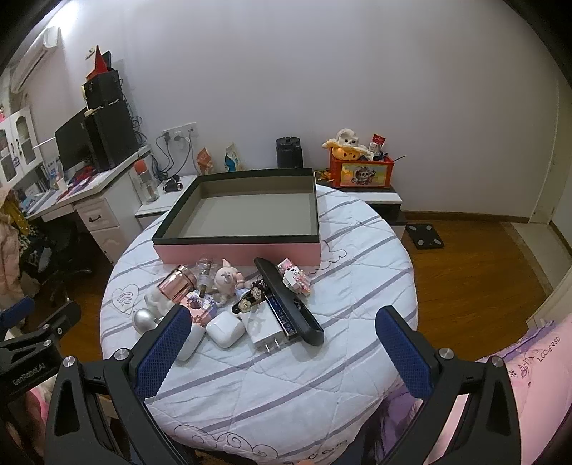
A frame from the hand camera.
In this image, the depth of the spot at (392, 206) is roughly 104.0cm.
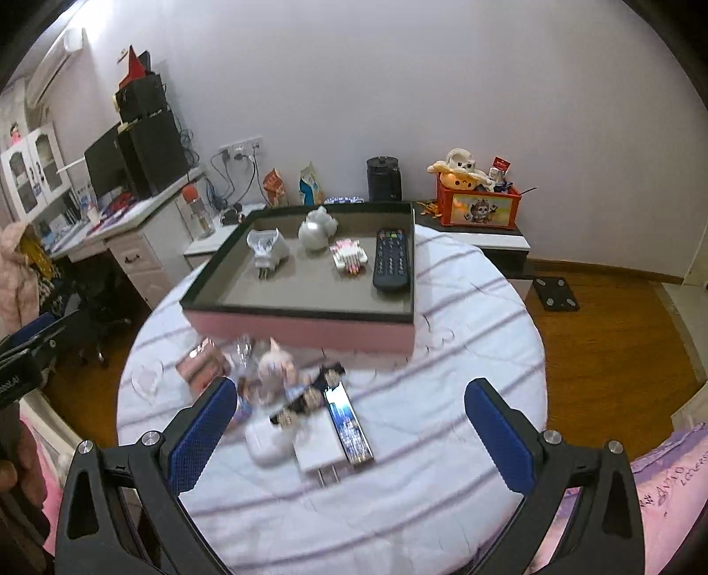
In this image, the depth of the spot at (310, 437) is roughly 21.1cm.
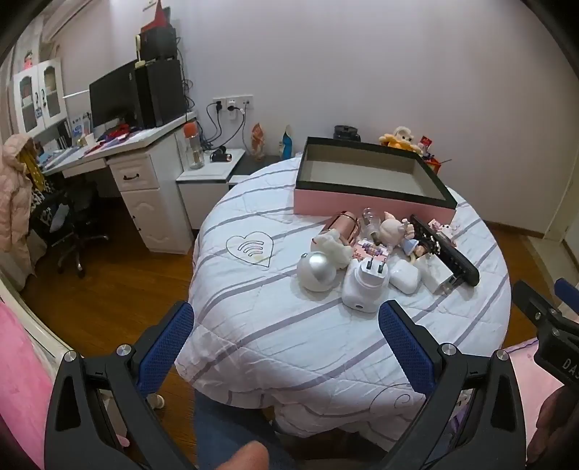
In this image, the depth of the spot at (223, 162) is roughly 117.3cm.
